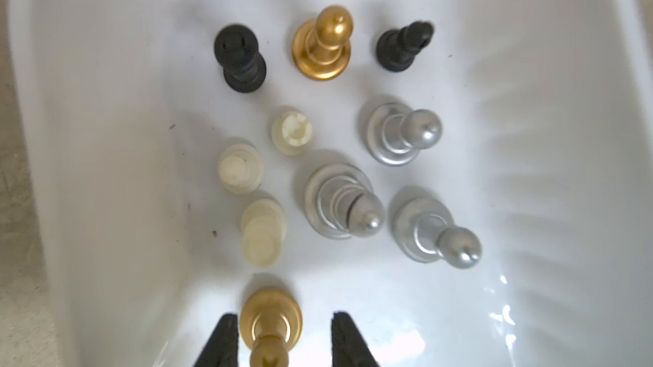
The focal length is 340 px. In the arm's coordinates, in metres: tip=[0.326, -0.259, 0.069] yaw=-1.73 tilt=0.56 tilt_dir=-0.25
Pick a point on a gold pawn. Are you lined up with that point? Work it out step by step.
Gold pawn: at (321, 43)
Spot straight below the gripper: (281, 275)
Gap right in the picture ≈ 0.013 m
Gap up in the picture ≈ 0.085 m
Picture right, in the arm's axes = (cos(yaw), sin(yaw)) = (cos(-1.73), sin(-1.73)) = (-0.159, -0.987)
Picture up, in the arm's axes = (-sin(yaw), cos(yaw)) = (0.987, -0.159)
Move = gap right · picture right + gap up · picture up = 0.013 · (-0.159, -0.987) + 0.085 · (0.987, -0.159) = (0.082, -0.026) m
Target = tip + move = (0.326, -0.259) + (0.082, -0.026) = (0.408, -0.285) m
Distance to move = √(0.082² + (-0.026)²) = 0.086 m
Lined up (within 0.02 m)? 0.086 ≥ 0.02, so no
